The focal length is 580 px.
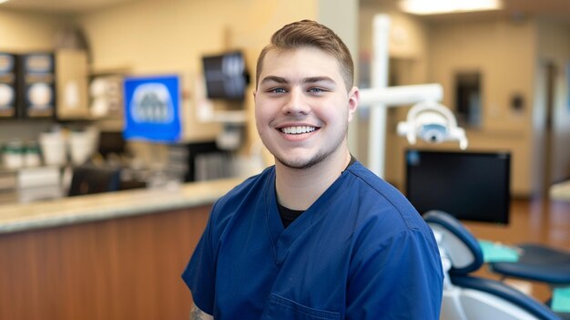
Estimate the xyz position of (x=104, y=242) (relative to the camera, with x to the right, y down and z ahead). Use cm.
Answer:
(-79, 36, 251)

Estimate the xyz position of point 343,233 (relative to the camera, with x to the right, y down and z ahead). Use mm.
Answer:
(112, 141, 1105)

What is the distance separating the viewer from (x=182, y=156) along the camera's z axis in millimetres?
4457

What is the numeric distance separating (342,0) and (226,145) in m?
1.78

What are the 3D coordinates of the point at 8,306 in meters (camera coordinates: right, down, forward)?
(-1.07, 0.57, 2.24)

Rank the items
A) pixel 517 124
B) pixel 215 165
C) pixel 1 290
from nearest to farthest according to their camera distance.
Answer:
pixel 1 290 < pixel 215 165 < pixel 517 124

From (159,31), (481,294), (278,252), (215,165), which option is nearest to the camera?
(278,252)

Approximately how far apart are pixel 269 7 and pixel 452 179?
1358 mm

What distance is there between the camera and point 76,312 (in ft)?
7.99

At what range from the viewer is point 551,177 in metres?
8.13

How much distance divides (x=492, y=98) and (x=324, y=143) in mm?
7109

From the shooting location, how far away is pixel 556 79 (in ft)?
26.1

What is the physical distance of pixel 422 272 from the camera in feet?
3.38

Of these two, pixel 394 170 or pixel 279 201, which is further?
pixel 394 170

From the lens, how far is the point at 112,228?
8.32 feet

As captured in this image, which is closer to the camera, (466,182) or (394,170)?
(466,182)

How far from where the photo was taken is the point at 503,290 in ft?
5.10

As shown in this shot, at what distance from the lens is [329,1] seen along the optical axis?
2.80 meters

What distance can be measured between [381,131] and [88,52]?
4783 millimetres

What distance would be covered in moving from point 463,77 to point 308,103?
23.8 ft

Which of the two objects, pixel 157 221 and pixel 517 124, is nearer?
pixel 157 221

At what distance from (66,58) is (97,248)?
366cm

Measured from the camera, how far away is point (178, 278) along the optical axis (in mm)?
2785
